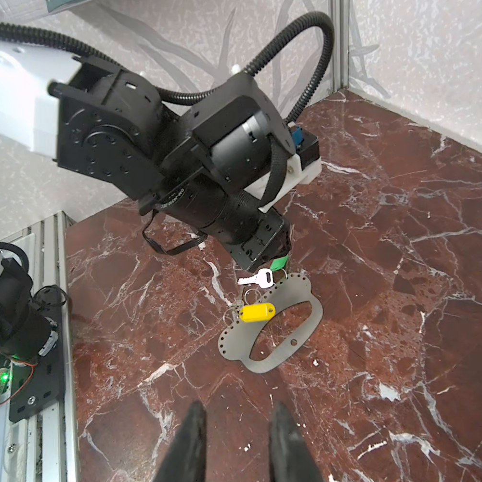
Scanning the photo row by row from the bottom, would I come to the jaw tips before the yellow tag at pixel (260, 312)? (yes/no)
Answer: Yes.
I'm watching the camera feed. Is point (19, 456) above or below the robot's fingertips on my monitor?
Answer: In the frame, point (19, 456) is below the robot's fingertips.
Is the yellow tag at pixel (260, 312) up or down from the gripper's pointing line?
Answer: It's down in the gripper's frame.
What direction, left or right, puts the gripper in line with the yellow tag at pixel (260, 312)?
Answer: Pretty sure it's right.
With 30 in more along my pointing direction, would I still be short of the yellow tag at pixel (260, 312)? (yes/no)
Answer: no
